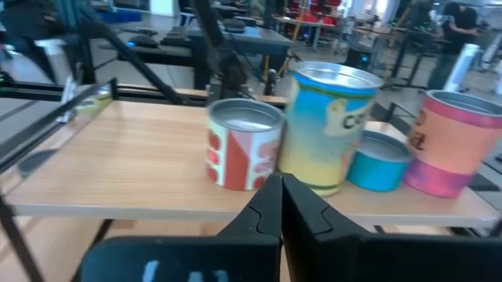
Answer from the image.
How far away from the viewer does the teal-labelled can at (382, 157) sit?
~0.225 m
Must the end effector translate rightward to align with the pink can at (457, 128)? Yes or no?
Yes
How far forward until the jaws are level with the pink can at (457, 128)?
~0.105 m
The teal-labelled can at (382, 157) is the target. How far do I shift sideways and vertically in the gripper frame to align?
Right: 0.103 m, down: 0.036 m
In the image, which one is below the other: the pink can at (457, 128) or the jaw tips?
The jaw tips
